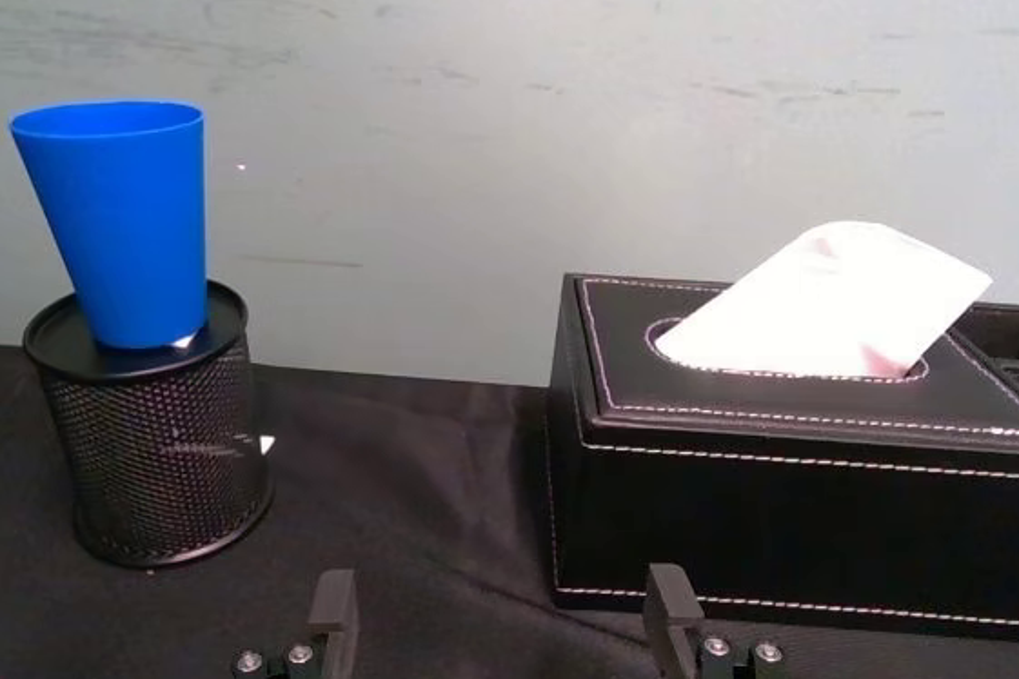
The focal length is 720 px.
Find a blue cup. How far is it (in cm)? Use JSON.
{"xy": [113, 166], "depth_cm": 22.7}
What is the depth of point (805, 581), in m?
0.275
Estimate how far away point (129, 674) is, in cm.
25.6
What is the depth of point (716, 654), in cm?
13.1
